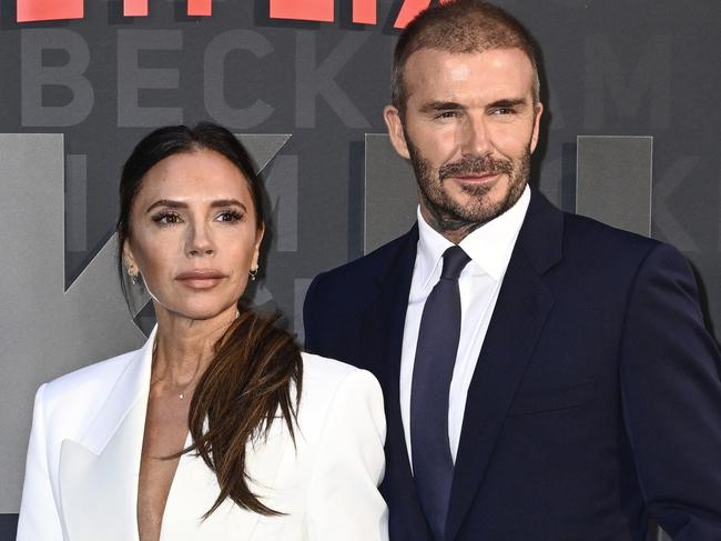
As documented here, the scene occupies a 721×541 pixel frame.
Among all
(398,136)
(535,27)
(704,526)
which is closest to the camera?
(704,526)

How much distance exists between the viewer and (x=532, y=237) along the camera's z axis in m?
2.54

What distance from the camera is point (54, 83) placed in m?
4.18

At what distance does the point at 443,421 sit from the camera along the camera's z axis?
7.91ft

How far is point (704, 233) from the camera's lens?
14.0 feet

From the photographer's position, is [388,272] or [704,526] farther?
[388,272]

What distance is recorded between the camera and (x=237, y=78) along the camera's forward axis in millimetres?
4168

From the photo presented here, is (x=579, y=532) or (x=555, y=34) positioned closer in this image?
(x=579, y=532)

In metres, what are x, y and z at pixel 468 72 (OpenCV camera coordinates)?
(0.27, -0.49, 2.55)

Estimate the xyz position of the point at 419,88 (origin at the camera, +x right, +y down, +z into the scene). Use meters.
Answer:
(0.15, -0.46, 2.64)

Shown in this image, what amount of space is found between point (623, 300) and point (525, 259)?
262 mm

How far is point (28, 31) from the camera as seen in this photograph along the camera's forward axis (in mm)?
4184

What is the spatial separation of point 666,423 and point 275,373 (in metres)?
0.88

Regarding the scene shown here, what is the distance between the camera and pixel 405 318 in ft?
8.68

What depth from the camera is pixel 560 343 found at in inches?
94.5

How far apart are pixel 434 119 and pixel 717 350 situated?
0.88 metres

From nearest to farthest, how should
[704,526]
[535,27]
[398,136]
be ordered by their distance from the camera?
[704,526] → [398,136] → [535,27]

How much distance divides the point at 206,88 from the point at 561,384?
2331mm

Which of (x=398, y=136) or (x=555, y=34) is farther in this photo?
(x=555, y=34)

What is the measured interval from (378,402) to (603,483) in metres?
0.54

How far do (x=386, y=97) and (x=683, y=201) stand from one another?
51.1 inches

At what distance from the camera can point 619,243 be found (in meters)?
2.44

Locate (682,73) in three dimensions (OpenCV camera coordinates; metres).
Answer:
(1.33, -0.81, 4.27)
